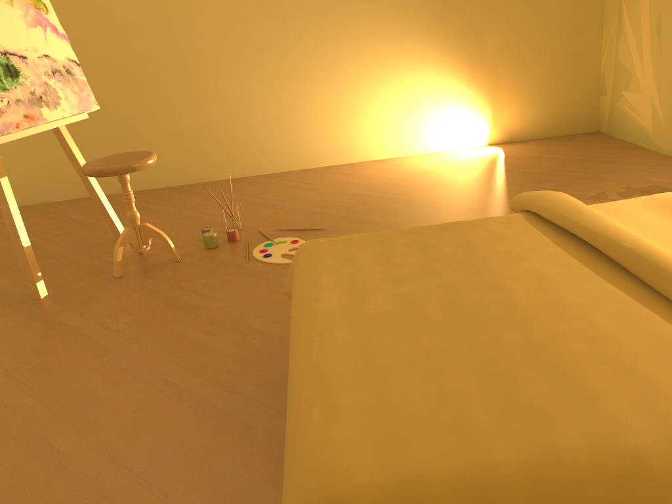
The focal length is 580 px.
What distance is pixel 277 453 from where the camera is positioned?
1541 millimetres

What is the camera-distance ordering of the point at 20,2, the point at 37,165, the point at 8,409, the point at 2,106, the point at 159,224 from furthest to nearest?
the point at 37,165
the point at 159,224
the point at 20,2
the point at 2,106
the point at 8,409

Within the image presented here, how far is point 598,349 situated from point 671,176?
8.96 ft

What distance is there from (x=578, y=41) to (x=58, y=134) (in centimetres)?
364

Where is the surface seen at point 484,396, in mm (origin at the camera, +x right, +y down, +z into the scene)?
(251, 243, 984)

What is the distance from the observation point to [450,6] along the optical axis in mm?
4207

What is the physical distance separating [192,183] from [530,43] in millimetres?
2775

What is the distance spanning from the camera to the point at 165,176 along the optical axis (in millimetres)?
4532

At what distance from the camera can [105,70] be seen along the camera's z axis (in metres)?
4.22

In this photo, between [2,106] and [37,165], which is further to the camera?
[37,165]

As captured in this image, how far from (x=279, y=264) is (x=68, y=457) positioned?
4.44ft

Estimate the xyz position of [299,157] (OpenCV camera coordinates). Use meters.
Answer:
(-0.28, -0.74, 4.54)

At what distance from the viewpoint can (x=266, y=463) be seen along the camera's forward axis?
59.5 inches

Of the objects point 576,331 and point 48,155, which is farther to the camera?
point 48,155

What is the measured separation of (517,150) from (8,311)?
11.3 feet

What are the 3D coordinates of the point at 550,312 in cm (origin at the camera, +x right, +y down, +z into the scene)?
(45, 13, 122)

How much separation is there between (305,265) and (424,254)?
0.33 meters

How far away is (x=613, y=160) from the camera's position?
12.4 ft

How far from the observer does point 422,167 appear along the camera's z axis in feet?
13.8

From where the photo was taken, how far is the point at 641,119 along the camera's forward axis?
157 inches

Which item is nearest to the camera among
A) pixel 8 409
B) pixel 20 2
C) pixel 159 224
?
pixel 8 409

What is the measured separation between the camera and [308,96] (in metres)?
4.38
